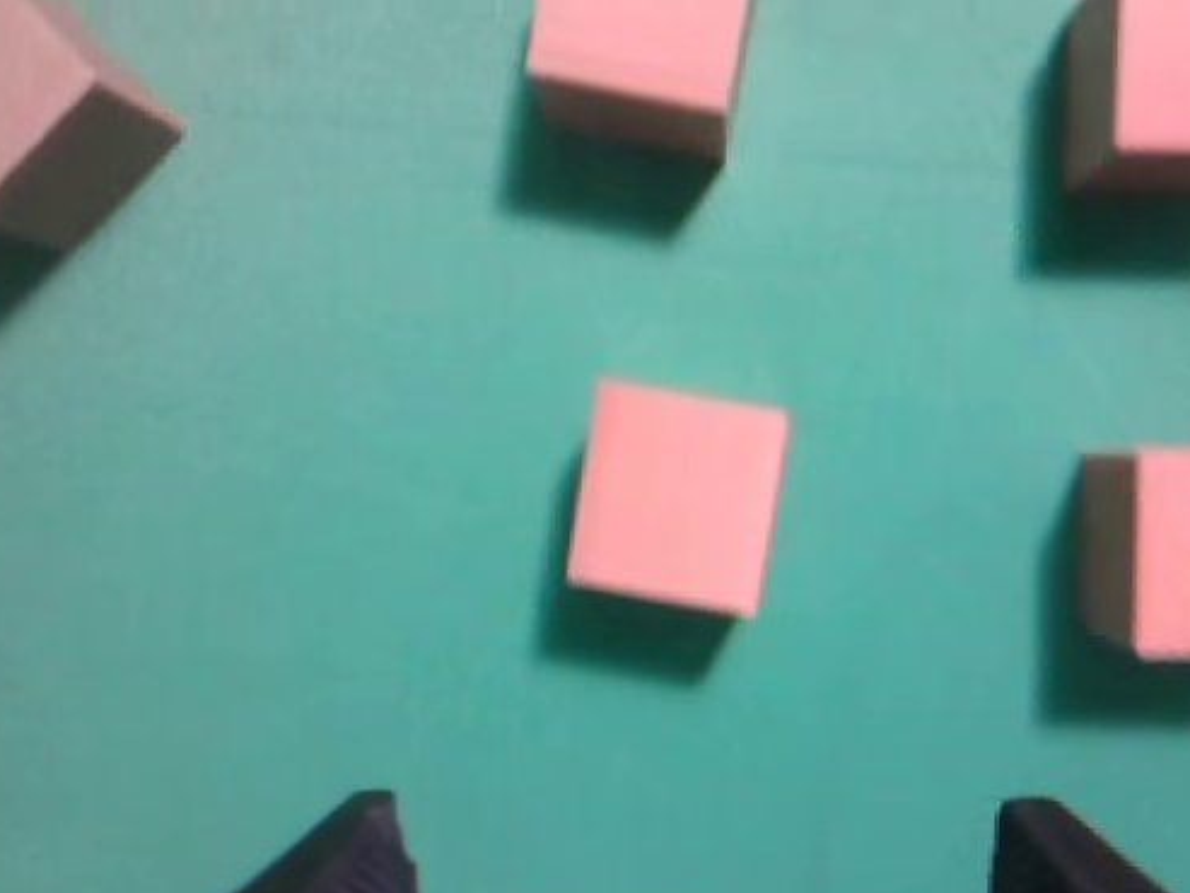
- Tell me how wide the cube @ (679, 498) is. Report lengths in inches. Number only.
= 1.2
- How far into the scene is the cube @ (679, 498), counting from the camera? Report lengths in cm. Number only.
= 18.4
